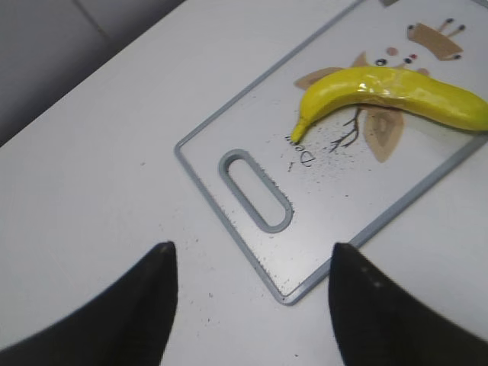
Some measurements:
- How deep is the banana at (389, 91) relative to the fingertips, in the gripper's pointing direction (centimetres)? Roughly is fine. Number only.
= 27
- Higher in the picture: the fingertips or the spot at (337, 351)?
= the fingertips
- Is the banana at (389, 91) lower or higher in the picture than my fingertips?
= higher
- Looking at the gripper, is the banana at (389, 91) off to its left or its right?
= right
